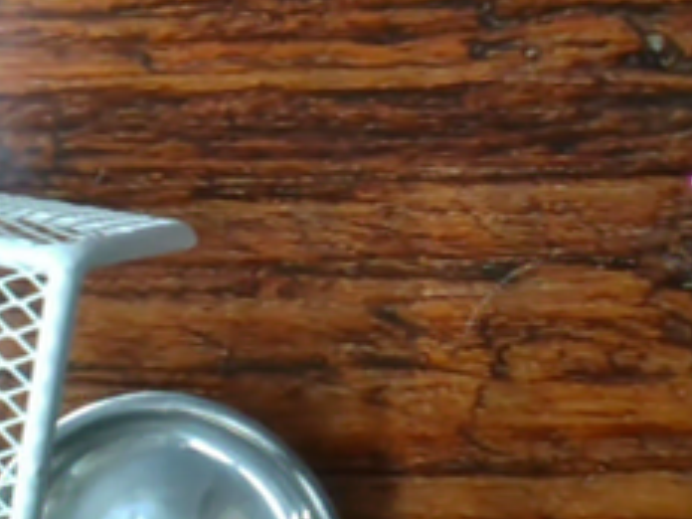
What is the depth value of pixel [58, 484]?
About 26 cm.
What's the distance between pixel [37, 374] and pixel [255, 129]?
About 8 cm.
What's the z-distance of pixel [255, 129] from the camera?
About 27 cm.
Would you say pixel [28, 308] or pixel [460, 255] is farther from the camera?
Pixel [460, 255].
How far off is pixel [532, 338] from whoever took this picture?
About 27 cm.
